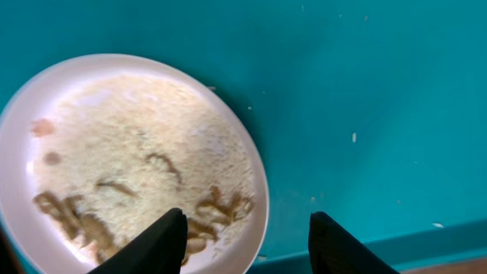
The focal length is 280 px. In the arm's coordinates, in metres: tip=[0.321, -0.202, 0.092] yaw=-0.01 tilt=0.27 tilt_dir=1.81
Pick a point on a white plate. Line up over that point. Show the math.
White plate: at (36, 237)
Where the gripper would land: (255, 153)
Error right in the image ≈ -0.162 m
Error up in the image ≈ -0.072 m
Image right, in the arm's axes = (cos(yaw), sin(yaw)) = (cos(-0.01), sin(-0.01)) = (1.000, -0.010)
Image up, in the arm's axes = (-sin(yaw), cos(yaw)) = (0.010, 1.000)
Move = error right × image right + error up × image up = -0.162 × (1.000, -0.010) + (-0.072) × (0.010, 1.000) = (-0.163, -0.070) m
New position = tip + move = (0.321, -0.202) + (-0.163, -0.070) = (0.158, -0.272) m
Distance to move = √((-0.163)² + (-0.070)²) = 0.177 m
Lined up before the move (within 0.02 m)? 0.177 ≥ 0.02, so no
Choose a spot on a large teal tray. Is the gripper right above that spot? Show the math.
Large teal tray: at (372, 53)
Where the gripper would land: (255, 153)
Error right in the image ≈ 0.071 m
Error up in the image ≈ 0.062 m
Image right, in the arm's axes = (cos(yaw), sin(yaw)) = (cos(-0.01), sin(-0.01)) = (1.000, -0.010)
Image up, in the arm's axes = (-sin(yaw), cos(yaw)) = (0.010, 1.000)
Move = error right × image right + error up × image up = 0.071 × (1.000, -0.010) + 0.062 × (0.010, 1.000) = (0.072, 0.061) m
New position = tip + move = (0.321, -0.202) + (0.072, 0.061) = (0.393, -0.141) m
Distance to move = √(0.072² + 0.061²) = 0.094 m
Lined up (within 0.02 m)? 0.094 ≥ 0.02, so no
